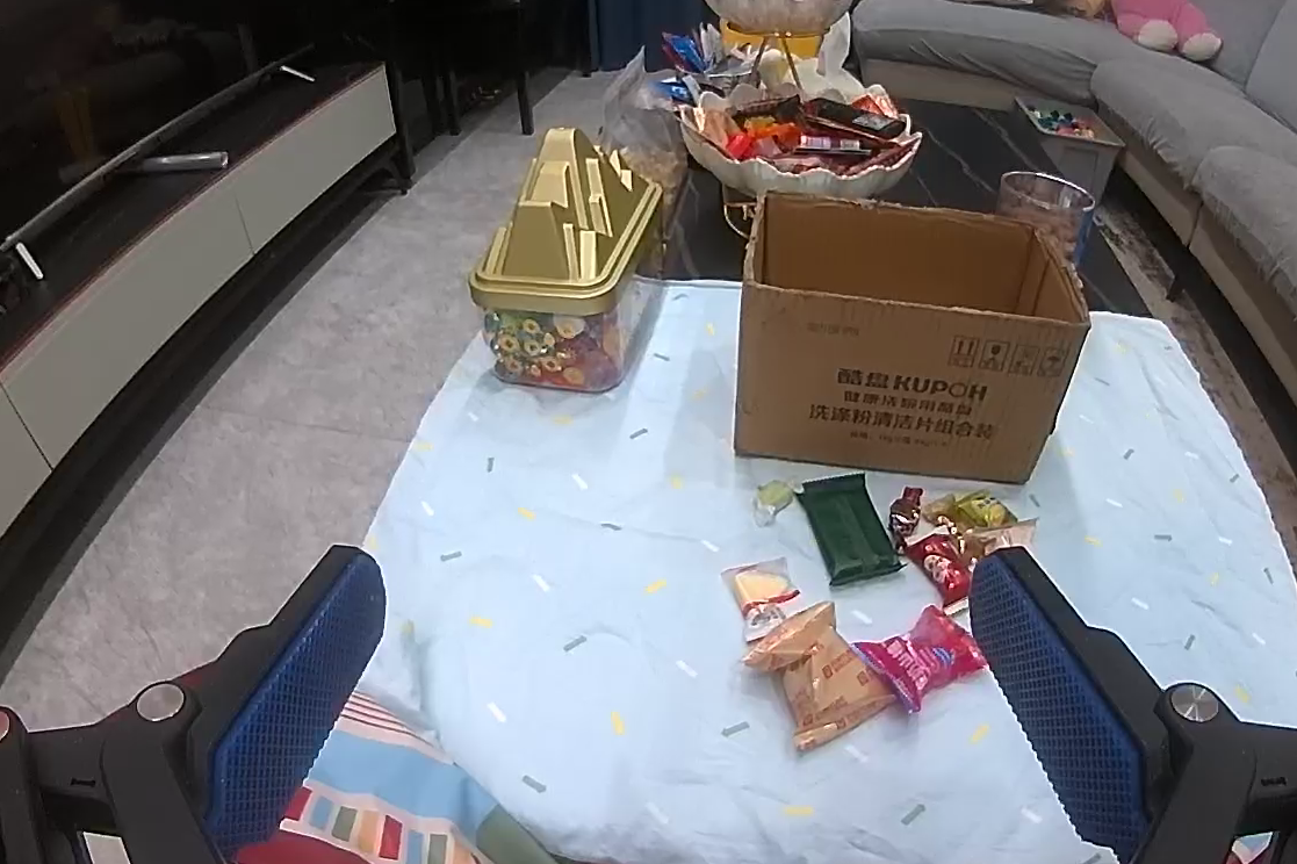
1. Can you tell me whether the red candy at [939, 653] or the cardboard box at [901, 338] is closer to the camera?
the red candy
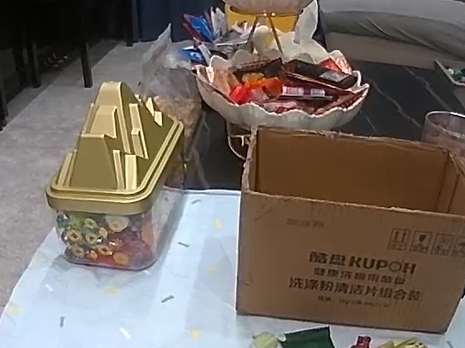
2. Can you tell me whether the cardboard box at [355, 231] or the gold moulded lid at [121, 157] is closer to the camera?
the cardboard box
